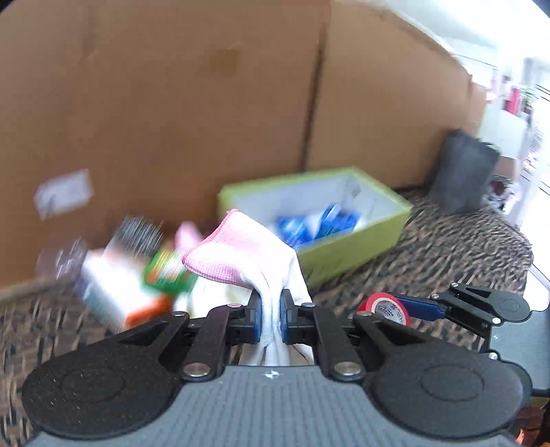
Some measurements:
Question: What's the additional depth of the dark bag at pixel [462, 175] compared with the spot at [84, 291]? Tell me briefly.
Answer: Roughly 265 millimetres.

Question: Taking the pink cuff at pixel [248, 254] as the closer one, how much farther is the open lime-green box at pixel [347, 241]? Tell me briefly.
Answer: Something like 155 millimetres.

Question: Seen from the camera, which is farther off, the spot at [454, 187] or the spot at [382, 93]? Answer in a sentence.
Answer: The more distant is the spot at [454, 187].

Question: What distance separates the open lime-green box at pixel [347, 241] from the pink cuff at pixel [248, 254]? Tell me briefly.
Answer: Just about 190 millimetres.

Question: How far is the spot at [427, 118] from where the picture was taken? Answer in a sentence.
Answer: The depth is 525 millimetres.

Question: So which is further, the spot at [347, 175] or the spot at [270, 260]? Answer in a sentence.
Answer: The spot at [347, 175] sits farther back.

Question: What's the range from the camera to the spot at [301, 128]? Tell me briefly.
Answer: Close to 394 millimetres.

